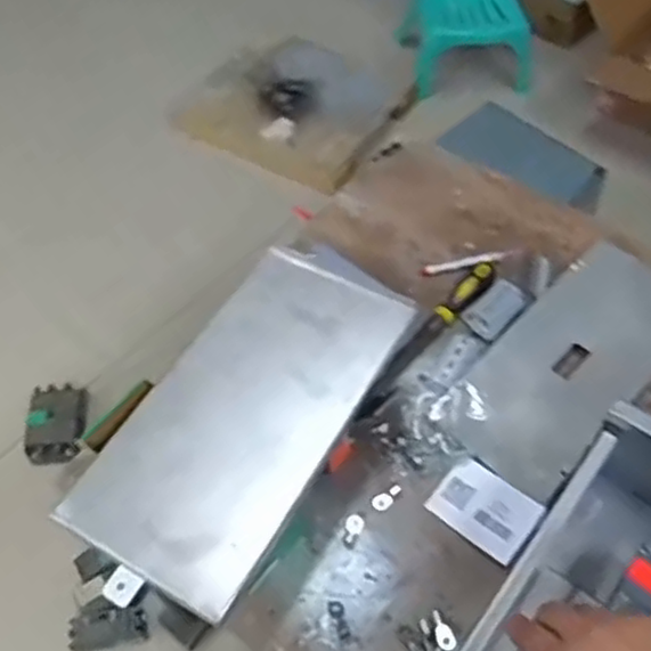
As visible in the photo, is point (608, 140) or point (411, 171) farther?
point (608, 140)

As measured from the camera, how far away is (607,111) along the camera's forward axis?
6.784ft

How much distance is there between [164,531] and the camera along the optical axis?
743 millimetres

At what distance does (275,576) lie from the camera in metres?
0.81

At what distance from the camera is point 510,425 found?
88.8 centimetres

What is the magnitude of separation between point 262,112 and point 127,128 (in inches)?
14.84

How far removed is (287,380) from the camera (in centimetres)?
82.1

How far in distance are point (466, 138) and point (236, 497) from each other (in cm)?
134.3

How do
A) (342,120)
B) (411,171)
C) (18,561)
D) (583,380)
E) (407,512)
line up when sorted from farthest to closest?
(342,120), (18,561), (411,171), (583,380), (407,512)

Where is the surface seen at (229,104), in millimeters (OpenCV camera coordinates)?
(-260, -600, 2103)

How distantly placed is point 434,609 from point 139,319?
66.28 inches

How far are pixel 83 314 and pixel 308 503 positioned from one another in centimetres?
158.6

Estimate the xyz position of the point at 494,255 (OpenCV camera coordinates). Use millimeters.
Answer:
(222, -91, 1019)

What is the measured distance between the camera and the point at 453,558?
814 millimetres

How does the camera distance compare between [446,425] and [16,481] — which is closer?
[446,425]

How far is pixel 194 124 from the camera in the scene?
212.1cm

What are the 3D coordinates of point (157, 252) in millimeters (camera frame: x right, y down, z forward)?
(-486, -212, 2259)

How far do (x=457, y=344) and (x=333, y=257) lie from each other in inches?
7.45

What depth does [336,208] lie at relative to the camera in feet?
3.68

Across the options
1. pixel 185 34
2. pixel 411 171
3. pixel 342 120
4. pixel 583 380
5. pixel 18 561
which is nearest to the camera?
pixel 583 380

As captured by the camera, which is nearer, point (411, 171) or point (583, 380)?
point (583, 380)

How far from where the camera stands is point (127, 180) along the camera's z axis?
2197mm

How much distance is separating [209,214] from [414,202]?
1.21 meters
